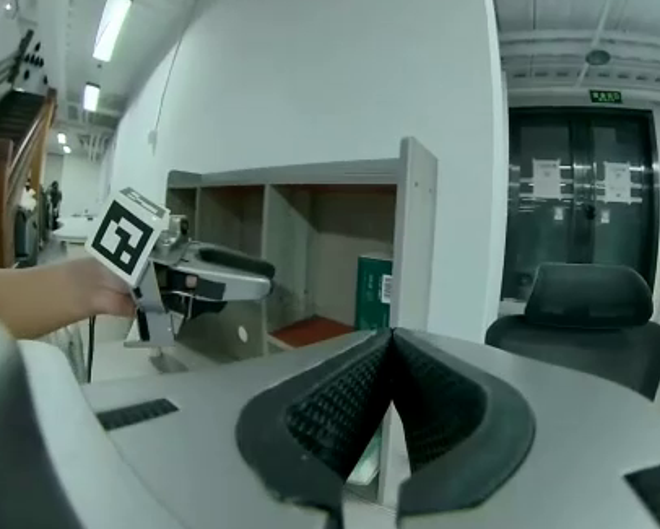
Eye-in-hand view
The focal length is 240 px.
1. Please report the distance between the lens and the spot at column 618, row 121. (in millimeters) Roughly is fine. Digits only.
1187
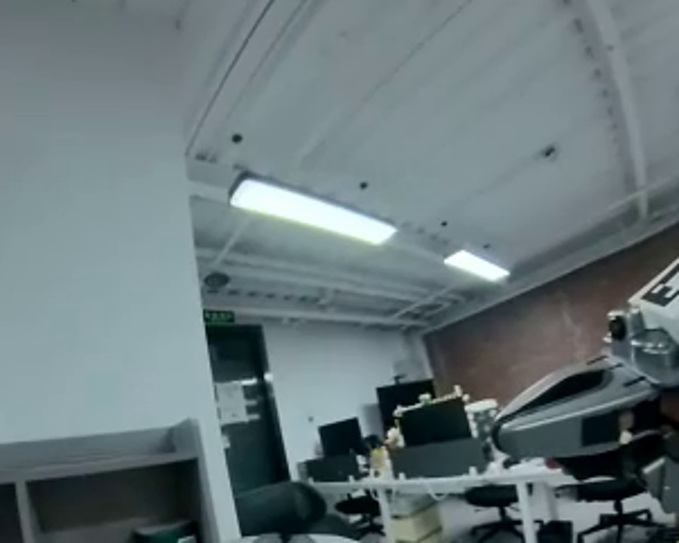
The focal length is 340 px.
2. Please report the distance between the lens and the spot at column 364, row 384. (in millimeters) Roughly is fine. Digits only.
4547
